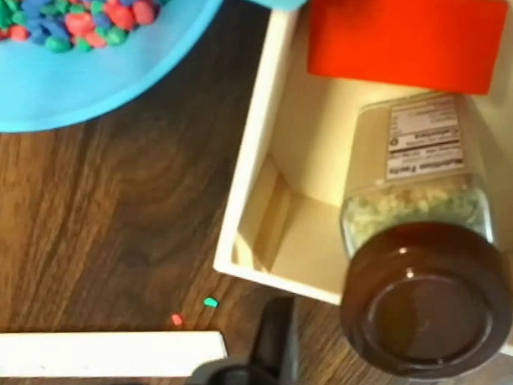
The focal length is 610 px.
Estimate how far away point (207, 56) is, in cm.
23.1
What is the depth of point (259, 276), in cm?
21.1
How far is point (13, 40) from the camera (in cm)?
19.8
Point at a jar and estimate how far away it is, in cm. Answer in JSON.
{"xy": [420, 165], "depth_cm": 18.0}
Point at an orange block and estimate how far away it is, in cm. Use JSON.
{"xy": [407, 31], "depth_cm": 19.3}
